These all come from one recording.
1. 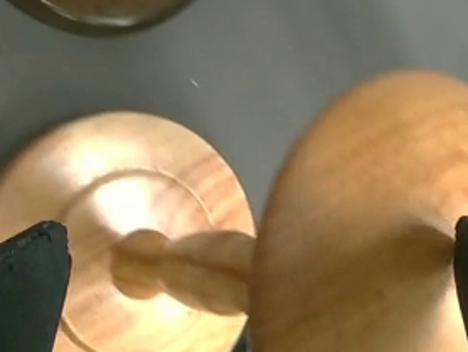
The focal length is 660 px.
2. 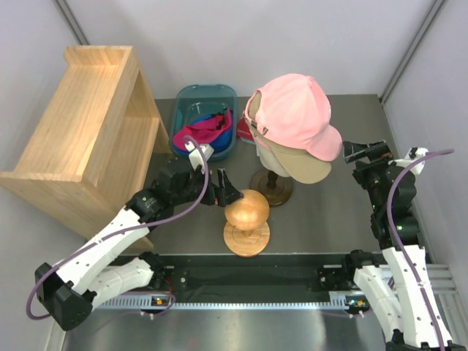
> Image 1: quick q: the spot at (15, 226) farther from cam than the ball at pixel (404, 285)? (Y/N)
Y.
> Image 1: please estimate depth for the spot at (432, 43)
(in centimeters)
It's about 51 cm away.
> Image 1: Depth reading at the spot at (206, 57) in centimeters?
The depth is 39 cm.
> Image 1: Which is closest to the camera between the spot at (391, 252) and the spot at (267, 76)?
Closer: the spot at (391, 252)
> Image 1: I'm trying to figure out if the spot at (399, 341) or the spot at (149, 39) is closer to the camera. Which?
The spot at (399, 341) is the nearer one.
